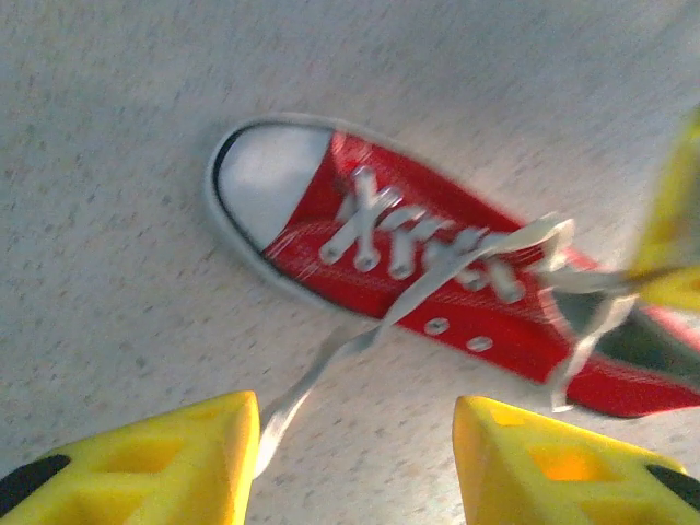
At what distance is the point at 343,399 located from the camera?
0.217 m

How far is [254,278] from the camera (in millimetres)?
225

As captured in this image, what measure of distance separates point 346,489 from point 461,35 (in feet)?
0.891

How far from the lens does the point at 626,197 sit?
0.254 metres

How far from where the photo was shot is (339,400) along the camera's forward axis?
21.6 centimetres

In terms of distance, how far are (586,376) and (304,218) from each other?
5.48 inches

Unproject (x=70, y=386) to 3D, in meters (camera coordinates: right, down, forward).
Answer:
(-0.137, 0.061, 0.206)

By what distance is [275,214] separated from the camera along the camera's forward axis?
0.187 meters

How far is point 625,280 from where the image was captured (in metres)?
0.098

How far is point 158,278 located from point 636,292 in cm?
20.7

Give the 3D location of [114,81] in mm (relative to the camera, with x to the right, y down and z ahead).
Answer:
(-134, -103, 240)

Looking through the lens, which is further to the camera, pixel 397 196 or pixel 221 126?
pixel 221 126

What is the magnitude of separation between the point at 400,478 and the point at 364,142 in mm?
167

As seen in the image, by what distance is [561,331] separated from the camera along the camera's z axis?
16.9 centimetres

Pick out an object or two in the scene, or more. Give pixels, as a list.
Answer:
- loose lace (327,358)

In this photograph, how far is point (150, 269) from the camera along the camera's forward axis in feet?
0.725

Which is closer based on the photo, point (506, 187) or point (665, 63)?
point (506, 187)

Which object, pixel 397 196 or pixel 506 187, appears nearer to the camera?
pixel 397 196
